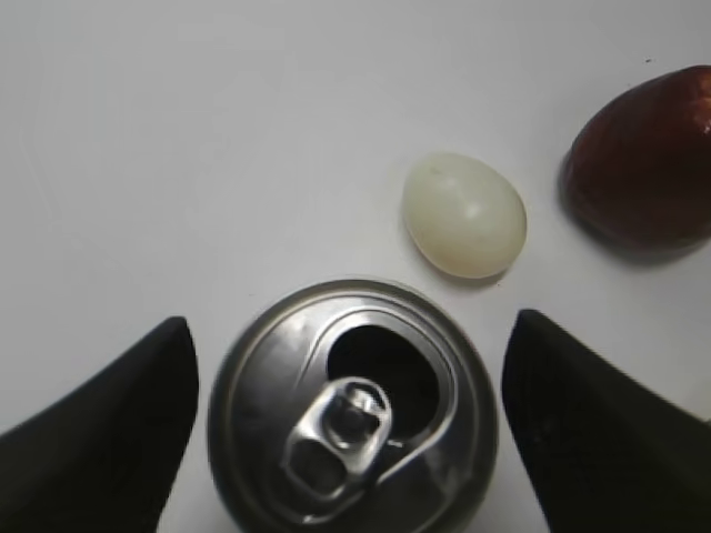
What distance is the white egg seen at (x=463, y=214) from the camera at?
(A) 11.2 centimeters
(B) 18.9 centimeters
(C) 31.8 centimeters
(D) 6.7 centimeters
(B)
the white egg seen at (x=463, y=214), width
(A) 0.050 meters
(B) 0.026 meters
(A)
